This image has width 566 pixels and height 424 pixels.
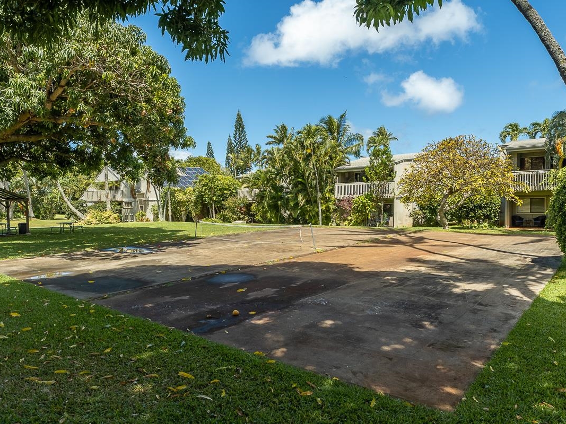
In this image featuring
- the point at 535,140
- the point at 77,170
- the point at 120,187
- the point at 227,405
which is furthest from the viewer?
the point at 120,187

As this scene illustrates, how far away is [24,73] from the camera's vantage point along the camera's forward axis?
11.8 m

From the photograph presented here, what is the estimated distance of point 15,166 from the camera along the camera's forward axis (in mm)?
22763

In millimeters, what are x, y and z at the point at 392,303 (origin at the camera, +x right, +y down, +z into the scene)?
(1790, 1495, 6294)

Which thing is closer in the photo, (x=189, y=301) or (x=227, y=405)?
(x=227, y=405)

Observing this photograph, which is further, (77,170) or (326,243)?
(77,170)

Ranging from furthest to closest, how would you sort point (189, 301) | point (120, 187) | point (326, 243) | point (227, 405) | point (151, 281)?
point (120, 187) → point (326, 243) → point (151, 281) → point (189, 301) → point (227, 405)

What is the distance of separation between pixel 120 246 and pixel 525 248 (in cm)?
1479

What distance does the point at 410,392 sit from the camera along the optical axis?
340 cm

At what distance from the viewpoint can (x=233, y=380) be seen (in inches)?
141

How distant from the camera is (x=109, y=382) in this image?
3522mm

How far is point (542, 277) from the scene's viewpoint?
8160 millimetres

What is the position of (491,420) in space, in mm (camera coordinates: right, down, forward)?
(1584, 1583, 2947)

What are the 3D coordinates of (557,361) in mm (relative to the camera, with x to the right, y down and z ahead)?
(2749, 1495, 3895)

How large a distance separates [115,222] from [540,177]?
34694mm

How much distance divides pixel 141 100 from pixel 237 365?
11.4 meters

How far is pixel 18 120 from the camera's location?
12.7m

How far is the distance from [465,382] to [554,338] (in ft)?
5.73

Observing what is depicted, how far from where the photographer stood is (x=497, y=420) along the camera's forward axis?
2930mm

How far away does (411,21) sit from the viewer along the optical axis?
4318 mm

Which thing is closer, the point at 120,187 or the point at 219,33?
the point at 219,33

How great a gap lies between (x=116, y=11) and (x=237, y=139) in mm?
71593

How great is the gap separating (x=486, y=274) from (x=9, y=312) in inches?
359
